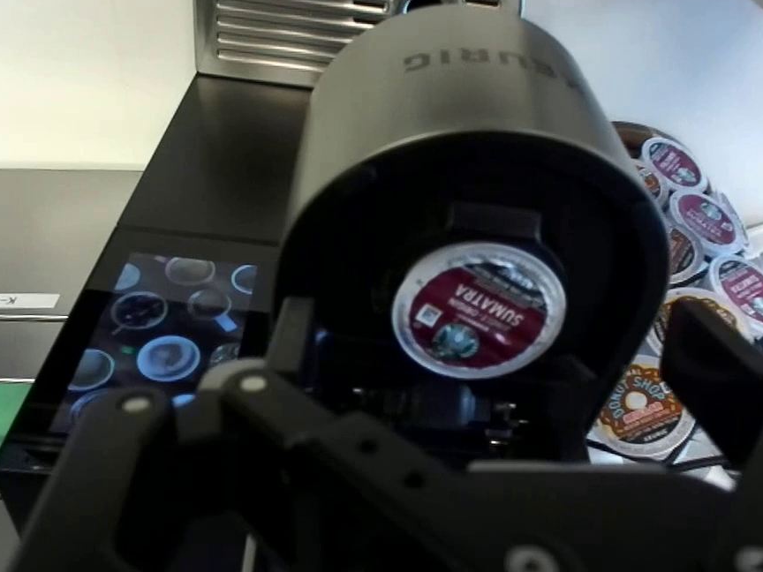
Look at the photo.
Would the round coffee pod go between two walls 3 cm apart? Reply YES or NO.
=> NO
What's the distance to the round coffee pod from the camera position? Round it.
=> Around 19 cm
